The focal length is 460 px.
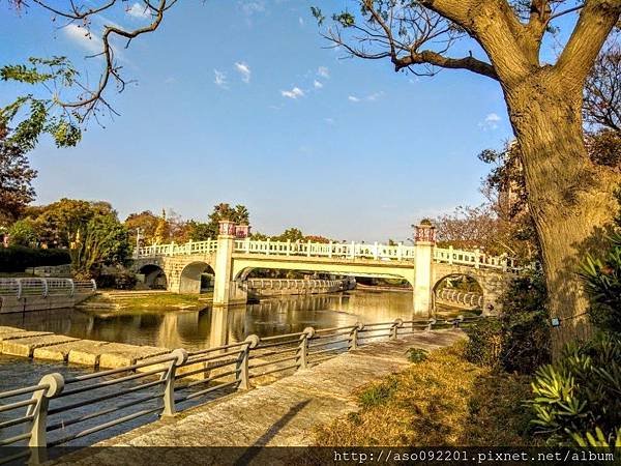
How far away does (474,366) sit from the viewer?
1034 cm

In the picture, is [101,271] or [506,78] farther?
[101,271]

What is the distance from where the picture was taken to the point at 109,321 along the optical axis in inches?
935

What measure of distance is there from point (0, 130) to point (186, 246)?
52.3 ft

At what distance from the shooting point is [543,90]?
13.8ft

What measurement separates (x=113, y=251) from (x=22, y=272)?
6.32 meters

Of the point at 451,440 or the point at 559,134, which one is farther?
the point at 451,440

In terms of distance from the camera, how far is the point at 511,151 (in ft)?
54.6

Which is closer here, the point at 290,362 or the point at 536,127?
the point at 536,127

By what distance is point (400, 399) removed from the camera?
7.14 metres

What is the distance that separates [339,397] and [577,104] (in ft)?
17.3

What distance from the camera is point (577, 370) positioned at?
94.8 inches

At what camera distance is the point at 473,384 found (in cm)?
840

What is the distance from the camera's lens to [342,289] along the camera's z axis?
63000 mm

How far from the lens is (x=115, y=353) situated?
12.6 m

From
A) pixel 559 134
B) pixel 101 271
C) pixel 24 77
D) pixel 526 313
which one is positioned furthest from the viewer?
pixel 101 271

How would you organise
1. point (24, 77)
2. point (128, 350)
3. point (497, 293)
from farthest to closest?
point (497, 293), point (128, 350), point (24, 77)

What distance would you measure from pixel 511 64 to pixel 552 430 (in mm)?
3459

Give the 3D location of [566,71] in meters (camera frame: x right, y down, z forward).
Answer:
(2.32, -1.46, 4.18)

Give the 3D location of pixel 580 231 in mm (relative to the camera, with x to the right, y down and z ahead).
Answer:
(2265, -13, 3875)

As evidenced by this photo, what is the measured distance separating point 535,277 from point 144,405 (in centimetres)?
920

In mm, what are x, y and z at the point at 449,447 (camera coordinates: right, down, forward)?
(1546, 2385, 5121)

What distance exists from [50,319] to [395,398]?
2142 centimetres
